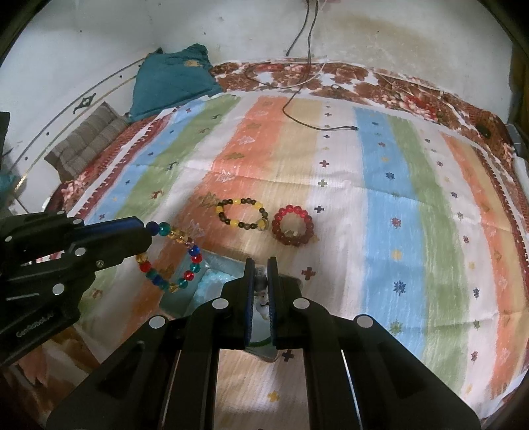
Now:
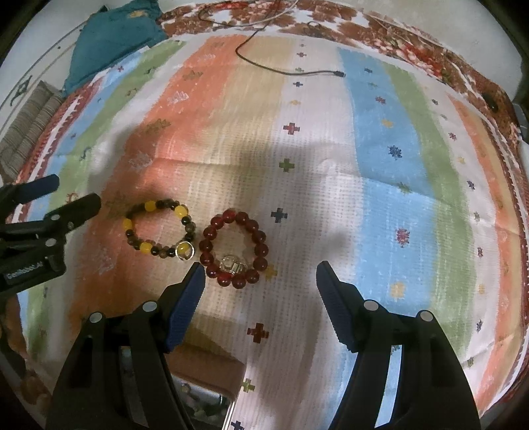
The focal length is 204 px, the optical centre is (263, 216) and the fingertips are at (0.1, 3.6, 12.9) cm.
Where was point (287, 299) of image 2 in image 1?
[325, 254]
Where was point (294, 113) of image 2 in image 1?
[325, 154]
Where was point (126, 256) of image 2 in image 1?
[216, 228]
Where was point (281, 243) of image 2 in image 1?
[321, 223]
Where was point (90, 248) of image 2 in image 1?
[183, 223]
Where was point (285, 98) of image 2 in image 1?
[319, 145]
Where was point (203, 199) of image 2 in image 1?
[272, 199]
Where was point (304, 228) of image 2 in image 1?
[333, 216]
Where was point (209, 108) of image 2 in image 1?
[270, 149]
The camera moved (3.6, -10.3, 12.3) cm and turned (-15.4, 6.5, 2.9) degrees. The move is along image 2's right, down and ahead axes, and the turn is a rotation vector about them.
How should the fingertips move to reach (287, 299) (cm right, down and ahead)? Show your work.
Same point in image 1: (325, 254)
Lens distortion: small
Corrected for the turn = (325, 254) rotated by (15.4, -6.5, -2.9) degrees = (300, 196)
Shift in y = 196 - 299 = -103 px
Pixels from centre = 196 - 216 = -20 px
Depth = (focal length · move down - pixels from centre · move ahead) / shift = (204 · (-10.3) - (-20) · 12.3) / (-103) = (-2101.2 - (-246)) / (-103) = -1855.2 / (-103) = 18.0 cm
Right of the camera ≈ 2.2 cm
Down from the camera ≈ 7.8 cm
From the fingertips = (right, down, depth) - fingertips = (2.2, 7.8, 18.0) - (0.1, 3.6, 12.9) = (2.1, 4.2, 5.1) cm
Is that point where the fingertips would close? no
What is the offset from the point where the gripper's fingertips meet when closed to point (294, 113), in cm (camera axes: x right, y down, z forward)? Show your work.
Same point in image 1: (325, 154)
Lens distortion: too large to triangulate
Depth ≈ 24.4 cm
Right of the camera ≈ 4.1 cm
Down from the camera ≈ -13.7 cm
From the fingertips = (right, down, depth) - fingertips = (4.1, -13.7, 24.4) - (0.1, 3.6, 12.9) = (4.0, -17.3, 11.5) cm
Is that point where the fingertips would close? no
